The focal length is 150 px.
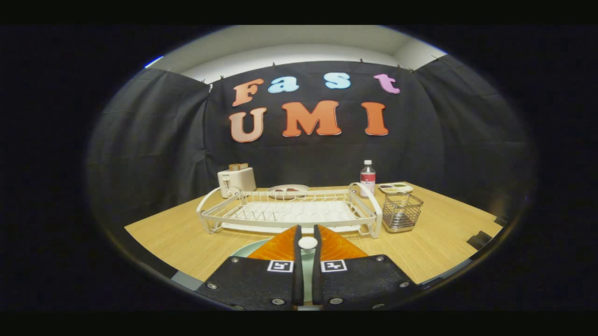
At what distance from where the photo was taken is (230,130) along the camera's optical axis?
0.90 meters

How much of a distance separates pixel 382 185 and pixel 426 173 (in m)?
0.42

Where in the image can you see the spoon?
(308,242)

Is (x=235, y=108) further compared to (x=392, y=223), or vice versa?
(x=235, y=108)

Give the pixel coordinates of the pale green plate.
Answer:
(250,247)

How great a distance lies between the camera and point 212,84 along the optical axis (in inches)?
34.24

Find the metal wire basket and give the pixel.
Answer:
(402, 212)

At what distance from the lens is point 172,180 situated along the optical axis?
0.73 meters

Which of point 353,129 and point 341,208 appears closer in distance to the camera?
point 341,208

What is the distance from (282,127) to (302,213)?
23.89 inches

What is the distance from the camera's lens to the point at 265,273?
0.197ft

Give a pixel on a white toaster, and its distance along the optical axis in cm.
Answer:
(236, 181), 64.3 cm

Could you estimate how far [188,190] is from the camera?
0.84 metres

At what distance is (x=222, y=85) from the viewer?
85.6 cm

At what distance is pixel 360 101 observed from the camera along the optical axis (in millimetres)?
775

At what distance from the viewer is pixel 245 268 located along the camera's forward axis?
63mm

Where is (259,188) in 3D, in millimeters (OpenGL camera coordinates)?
(-263, -98, -903)

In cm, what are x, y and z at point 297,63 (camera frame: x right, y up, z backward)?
(-3.3, 86.2, -77.5)

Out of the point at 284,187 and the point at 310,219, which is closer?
the point at 310,219

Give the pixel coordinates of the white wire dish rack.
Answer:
(290,212)

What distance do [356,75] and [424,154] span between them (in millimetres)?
742

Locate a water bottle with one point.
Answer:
(367,178)

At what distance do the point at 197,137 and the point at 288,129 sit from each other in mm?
682
